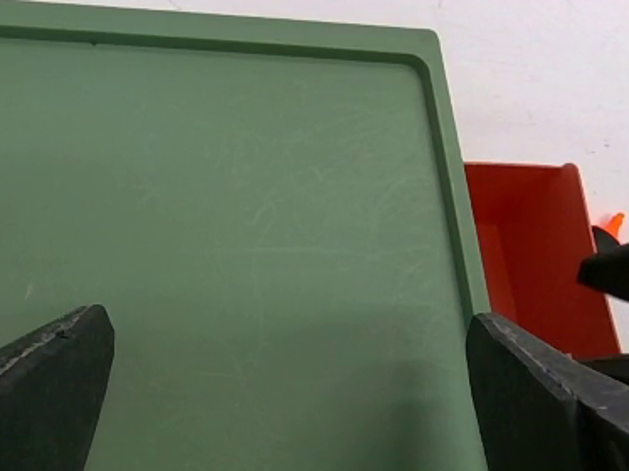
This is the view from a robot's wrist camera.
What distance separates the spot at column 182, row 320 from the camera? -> 0.158 metres
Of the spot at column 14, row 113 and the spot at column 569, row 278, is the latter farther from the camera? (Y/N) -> Y
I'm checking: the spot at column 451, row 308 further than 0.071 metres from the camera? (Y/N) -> Y
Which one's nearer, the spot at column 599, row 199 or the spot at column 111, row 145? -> The spot at column 111, row 145
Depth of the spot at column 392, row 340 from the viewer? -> 0.169 metres
